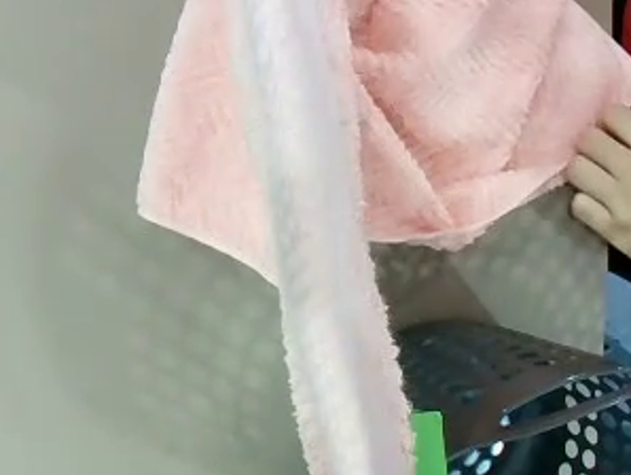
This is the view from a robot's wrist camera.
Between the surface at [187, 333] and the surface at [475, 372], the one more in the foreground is the surface at [475, 372].
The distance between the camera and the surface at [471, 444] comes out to 0.346 m.
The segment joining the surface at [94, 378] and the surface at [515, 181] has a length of 0.324 m.
